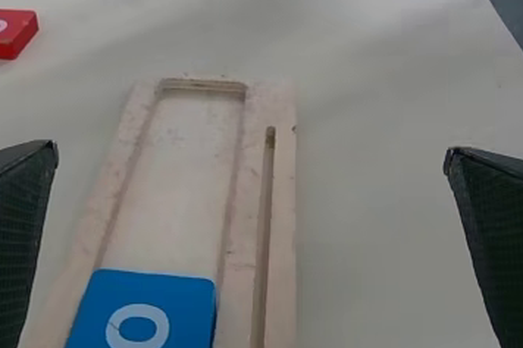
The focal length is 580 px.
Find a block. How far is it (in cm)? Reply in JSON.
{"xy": [140, 339], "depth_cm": 12.2}
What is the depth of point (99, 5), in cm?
28.2
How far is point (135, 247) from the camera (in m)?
0.152
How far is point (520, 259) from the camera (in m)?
0.079
